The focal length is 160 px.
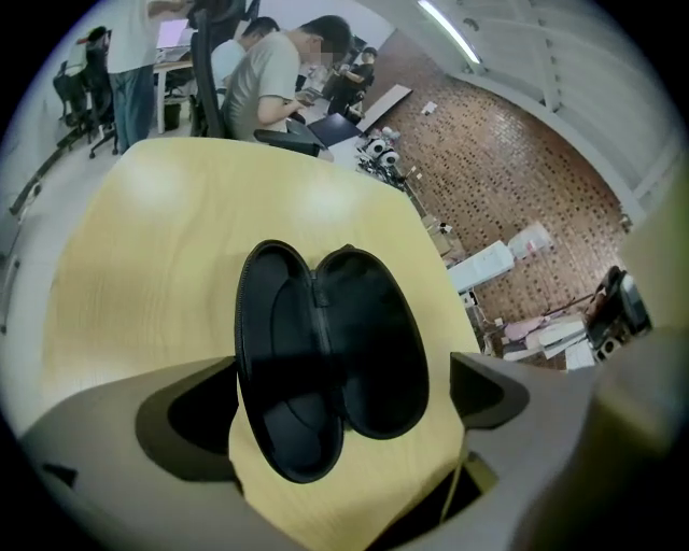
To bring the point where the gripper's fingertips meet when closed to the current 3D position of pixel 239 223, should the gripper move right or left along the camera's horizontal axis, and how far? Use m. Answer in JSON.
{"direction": "left", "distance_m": 0.137}

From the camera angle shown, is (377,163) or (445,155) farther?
(377,163)

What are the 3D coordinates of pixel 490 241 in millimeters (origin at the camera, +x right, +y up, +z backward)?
(1892, 475, -1736)

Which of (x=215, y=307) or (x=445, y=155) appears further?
(x=445, y=155)

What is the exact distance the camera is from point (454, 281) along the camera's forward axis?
1.89m

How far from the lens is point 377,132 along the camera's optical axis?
3114 millimetres

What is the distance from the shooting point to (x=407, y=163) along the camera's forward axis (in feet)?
9.34

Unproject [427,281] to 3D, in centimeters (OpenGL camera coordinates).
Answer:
(14.8, -0.8, -28.5)

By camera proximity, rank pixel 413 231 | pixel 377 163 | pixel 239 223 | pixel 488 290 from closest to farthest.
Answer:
pixel 239 223, pixel 413 231, pixel 488 290, pixel 377 163

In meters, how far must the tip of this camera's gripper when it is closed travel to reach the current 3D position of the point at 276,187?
0.25

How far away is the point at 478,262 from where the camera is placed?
164.1 centimetres

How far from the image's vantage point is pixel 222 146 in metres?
0.20

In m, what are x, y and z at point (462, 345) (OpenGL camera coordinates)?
(0.212, -0.128, -0.253)

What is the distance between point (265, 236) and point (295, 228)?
0.04 m

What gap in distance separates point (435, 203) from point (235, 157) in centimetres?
296.1

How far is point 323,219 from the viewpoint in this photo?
23.0 cm

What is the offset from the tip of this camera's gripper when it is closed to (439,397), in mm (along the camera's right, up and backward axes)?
(124, -121, -74)

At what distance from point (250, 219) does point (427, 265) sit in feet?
1.03

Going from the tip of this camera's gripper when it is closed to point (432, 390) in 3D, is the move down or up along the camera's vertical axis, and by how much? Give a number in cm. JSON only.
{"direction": "down", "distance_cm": 10.6}

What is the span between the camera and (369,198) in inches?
12.58

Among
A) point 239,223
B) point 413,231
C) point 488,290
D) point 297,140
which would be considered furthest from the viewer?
point 488,290

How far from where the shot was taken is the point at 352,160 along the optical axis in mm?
2289

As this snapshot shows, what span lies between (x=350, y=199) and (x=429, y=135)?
3678 millimetres

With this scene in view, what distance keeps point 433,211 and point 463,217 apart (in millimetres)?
551

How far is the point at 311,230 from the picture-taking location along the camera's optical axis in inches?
8.30

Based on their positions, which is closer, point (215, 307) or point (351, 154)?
point (215, 307)

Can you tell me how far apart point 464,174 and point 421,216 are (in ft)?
3.29
